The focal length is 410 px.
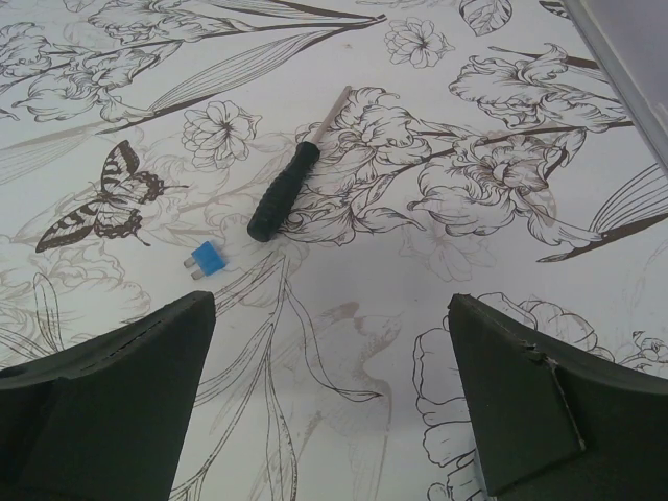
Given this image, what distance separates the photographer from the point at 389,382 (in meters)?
0.205

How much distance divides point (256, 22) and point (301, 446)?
12.93 inches

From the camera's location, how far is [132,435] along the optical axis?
0.090 meters

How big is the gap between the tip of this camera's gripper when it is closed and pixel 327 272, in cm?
8.5

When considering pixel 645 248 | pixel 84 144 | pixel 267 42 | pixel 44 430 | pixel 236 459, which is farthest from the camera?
pixel 267 42

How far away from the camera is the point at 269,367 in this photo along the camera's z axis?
0.682ft

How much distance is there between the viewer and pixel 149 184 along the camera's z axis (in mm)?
263

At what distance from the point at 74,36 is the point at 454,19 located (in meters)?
0.318

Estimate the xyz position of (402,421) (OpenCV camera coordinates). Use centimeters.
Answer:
(3.1, 8.1, 19.6)

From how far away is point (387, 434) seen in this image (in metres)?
0.193

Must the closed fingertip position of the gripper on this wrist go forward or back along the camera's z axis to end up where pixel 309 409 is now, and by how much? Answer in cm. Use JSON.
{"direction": "forward", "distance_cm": 4.9}

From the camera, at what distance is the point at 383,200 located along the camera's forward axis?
258mm

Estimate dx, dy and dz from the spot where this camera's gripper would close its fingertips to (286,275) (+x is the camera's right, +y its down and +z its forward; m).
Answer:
(-0.023, -0.005, 0.084)

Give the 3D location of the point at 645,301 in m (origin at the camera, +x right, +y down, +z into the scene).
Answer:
(0.173, 0.027, 0.227)

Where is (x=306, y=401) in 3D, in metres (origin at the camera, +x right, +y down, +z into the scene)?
(-0.015, 0.073, 0.200)

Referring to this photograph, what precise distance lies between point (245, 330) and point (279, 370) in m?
0.028

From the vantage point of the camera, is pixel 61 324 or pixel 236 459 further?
pixel 61 324

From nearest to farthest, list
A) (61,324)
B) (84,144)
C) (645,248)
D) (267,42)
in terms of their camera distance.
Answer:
(61,324) → (645,248) → (84,144) → (267,42)

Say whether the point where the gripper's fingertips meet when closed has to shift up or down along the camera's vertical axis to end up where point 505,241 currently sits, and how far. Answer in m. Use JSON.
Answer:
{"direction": "up", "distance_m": 0.025}

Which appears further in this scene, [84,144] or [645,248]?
[84,144]

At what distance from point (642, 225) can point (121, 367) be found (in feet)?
0.952

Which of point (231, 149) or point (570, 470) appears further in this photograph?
point (231, 149)

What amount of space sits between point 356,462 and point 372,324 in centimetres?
6.7

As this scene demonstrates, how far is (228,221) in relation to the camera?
0.250 metres

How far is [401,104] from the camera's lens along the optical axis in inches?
11.75

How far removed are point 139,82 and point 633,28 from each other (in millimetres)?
385

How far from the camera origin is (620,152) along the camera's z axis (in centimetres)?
28.0
